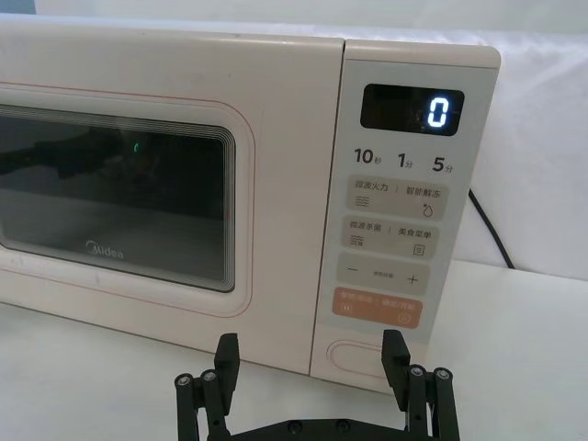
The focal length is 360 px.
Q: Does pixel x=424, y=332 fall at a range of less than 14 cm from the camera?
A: No.
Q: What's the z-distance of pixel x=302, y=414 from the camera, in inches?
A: 10.7 in.
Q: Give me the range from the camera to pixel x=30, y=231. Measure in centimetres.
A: 31.2 cm.
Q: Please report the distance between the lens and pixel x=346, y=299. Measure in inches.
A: 9.9 in.
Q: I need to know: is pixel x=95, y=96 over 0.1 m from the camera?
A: Yes.
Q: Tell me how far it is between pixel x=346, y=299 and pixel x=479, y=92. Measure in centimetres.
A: 14.9 cm.
